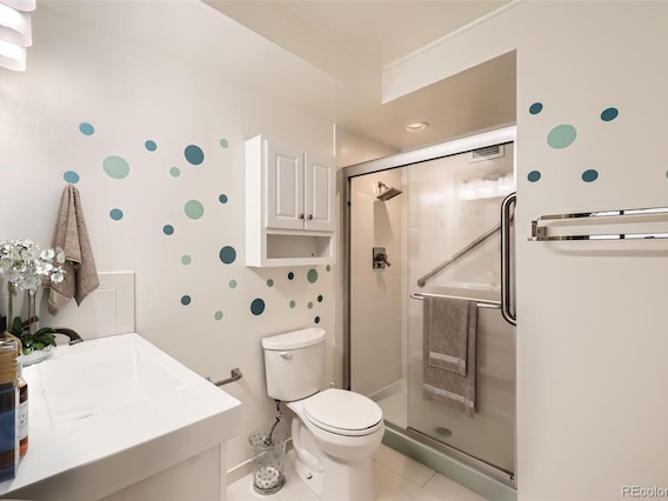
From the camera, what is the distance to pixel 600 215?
3.95 ft

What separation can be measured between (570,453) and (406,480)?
0.84m

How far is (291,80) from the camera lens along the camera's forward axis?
68.5 inches

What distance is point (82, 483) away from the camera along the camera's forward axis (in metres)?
0.50

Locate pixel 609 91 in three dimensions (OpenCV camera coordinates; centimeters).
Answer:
(106, -61, 128)

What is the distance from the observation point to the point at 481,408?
5.95 feet

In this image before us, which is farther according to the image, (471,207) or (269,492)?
(471,207)

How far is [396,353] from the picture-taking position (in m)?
2.35

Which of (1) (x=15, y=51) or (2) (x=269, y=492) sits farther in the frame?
(2) (x=269, y=492)

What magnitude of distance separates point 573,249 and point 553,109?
1.95ft

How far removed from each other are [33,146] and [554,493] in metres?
2.48

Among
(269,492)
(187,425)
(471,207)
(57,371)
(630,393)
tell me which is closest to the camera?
(187,425)

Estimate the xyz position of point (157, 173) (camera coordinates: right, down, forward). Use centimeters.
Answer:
(-82, -35, 144)

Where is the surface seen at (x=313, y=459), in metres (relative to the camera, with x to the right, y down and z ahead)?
(-0.11, 1.11, 1.70)

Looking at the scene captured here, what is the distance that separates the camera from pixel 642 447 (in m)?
1.21

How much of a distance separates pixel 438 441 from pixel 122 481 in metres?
1.85

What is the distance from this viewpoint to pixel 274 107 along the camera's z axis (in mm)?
1914

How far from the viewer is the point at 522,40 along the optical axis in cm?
148

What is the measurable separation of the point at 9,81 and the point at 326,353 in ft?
6.75

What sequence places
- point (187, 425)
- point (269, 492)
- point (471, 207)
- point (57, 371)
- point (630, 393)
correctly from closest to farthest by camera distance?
point (187, 425) → point (57, 371) → point (630, 393) → point (269, 492) → point (471, 207)

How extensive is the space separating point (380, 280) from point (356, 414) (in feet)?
3.38

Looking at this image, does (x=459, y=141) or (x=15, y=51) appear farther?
(x=459, y=141)

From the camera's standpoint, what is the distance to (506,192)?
5.75 ft
